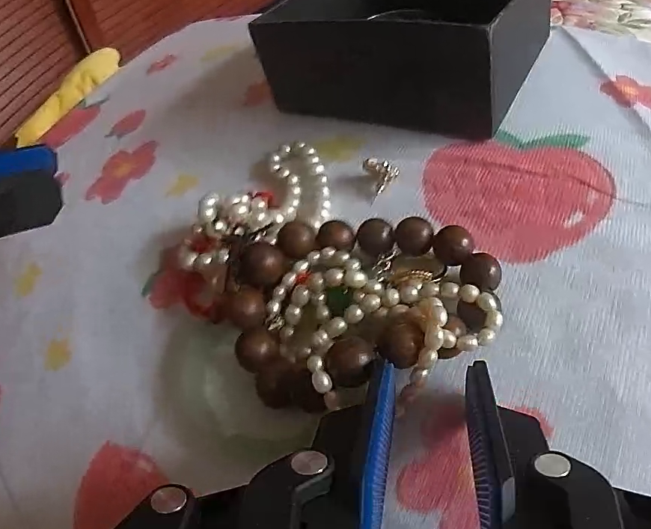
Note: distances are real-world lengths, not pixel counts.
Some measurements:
> The point at column 173, row 506 from the point at column 178, row 355, distance?
3.8 in.
> Range to the point at column 201, row 175?
9.2 in.
> Of the point at column 391, row 262 and the point at column 469, row 156, which lies nearer to the camera?
The point at column 391, row 262.
> Distance of the point at column 178, row 355 from the lens?
6.4 in.
> Which of the point at column 579, row 486 and the point at column 545, row 372 is at the greater distance from the camera?
The point at column 545, row 372.
> Work out how far the point at column 173, row 506 is from the camera's viewpoint.
2.8 in.
> I'm wondering how far the point at column 545, row 372 is from the point at column 469, row 156.
4.1 in.
